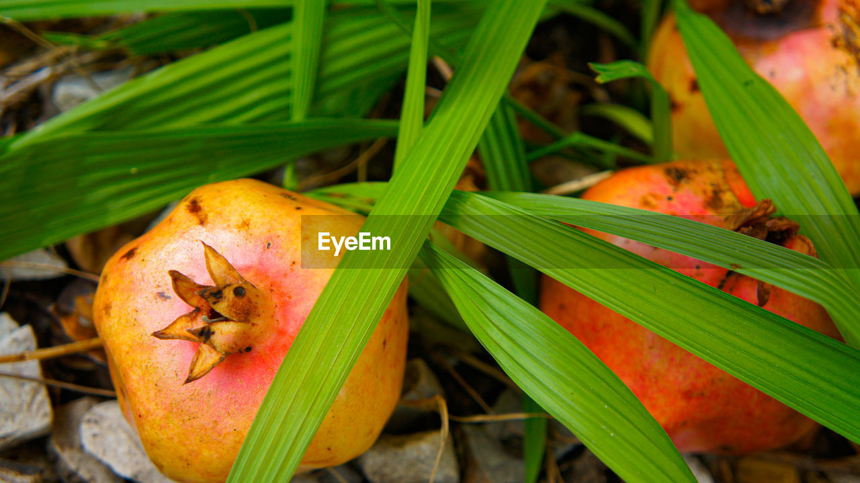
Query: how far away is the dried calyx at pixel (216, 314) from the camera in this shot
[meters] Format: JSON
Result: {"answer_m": 0.141}
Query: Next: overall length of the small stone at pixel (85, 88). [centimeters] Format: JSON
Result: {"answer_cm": 3.0}
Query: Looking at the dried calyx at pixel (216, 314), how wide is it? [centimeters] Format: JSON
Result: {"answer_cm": 2.8}
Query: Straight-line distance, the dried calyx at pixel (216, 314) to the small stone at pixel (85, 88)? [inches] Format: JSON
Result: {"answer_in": 4.8}
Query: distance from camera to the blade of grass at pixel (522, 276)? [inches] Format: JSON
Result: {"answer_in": 7.2}
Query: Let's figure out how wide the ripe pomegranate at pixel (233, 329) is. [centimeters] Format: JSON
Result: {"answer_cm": 7.4}
